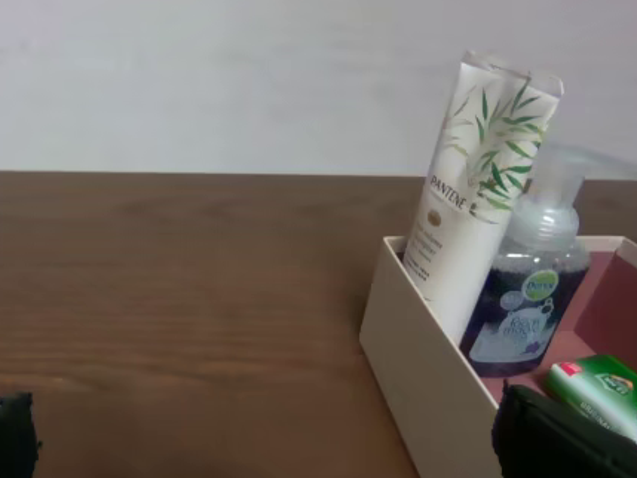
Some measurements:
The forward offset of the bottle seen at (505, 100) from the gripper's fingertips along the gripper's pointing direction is 167 millimetres.
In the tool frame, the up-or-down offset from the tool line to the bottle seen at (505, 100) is 32 millimetres up.
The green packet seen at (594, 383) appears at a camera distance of 306 millimetres.
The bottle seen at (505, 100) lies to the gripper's right.
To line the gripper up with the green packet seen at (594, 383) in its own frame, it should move 218 millimetres right and 144 millimetres down.
